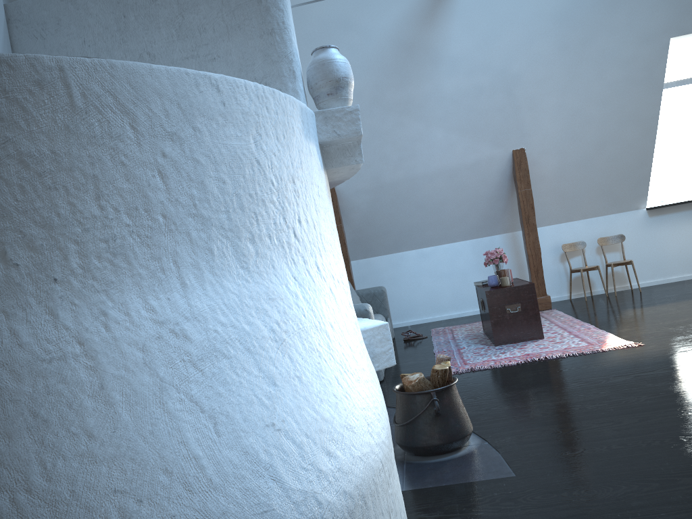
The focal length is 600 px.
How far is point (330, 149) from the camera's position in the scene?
8.49ft

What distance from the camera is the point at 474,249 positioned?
25.0 feet

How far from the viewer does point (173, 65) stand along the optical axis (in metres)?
2.48

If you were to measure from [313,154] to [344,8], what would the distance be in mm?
3942

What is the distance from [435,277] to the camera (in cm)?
770

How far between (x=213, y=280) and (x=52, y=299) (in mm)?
409

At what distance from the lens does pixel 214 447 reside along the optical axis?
1.33 m

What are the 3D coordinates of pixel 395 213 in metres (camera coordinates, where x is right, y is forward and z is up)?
(0.61, 7.34, 0.56)

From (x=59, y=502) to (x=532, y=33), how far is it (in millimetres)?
5977

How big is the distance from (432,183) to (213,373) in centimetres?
587

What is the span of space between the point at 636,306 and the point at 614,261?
1541 mm

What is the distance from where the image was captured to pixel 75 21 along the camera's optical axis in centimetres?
253

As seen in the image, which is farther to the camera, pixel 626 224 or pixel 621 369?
pixel 626 224

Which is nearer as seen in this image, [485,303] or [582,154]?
[485,303]

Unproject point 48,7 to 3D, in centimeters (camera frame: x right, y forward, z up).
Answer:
(-126, 254, 107)

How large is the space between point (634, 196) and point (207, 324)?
6.94 metres

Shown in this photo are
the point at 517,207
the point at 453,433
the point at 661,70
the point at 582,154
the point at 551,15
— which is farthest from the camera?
the point at 517,207

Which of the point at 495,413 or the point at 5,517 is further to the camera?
the point at 495,413

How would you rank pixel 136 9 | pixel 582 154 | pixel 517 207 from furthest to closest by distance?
1. pixel 517 207
2. pixel 582 154
3. pixel 136 9

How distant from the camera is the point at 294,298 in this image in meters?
1.86

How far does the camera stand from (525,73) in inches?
244

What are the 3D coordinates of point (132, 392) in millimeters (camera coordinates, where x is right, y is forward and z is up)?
(-481, 1349, -300)

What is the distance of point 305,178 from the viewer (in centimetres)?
217
